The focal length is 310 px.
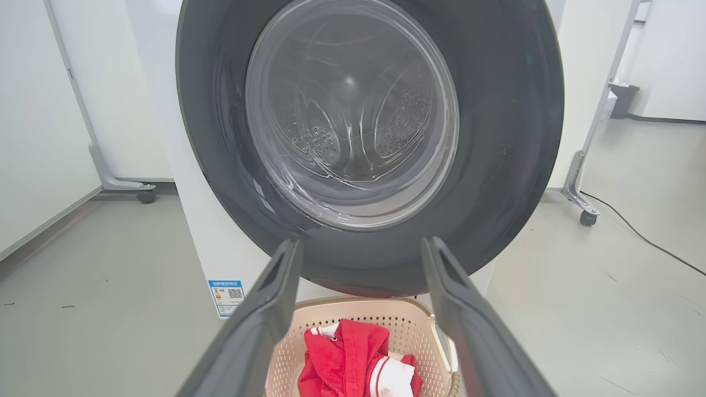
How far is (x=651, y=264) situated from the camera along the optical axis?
0.87m

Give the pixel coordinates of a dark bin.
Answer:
(623, 98)

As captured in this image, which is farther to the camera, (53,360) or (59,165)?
(59,165)

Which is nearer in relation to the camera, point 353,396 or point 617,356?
point 353,396

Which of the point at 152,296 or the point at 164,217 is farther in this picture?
the point at 164,217

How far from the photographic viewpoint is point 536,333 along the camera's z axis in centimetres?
67.9

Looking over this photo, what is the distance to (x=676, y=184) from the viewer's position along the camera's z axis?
4.200 ft

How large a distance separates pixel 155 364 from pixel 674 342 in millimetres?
1095

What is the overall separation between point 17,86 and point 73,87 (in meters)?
0.17

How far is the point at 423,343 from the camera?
0.51 meters

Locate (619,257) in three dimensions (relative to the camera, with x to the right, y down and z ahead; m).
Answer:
(0.802, 0.178, 0.895)

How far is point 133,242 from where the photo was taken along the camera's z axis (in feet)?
2.71

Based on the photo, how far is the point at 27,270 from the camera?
69.0 cm

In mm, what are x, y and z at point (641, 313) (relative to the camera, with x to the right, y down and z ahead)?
(714, 287, 728)

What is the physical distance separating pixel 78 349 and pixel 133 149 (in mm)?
692

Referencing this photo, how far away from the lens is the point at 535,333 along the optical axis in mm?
679

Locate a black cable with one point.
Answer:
(663, 249)

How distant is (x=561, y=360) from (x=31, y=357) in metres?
1.01

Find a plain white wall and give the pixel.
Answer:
[5,129]

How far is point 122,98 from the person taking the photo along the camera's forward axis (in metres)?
0.94
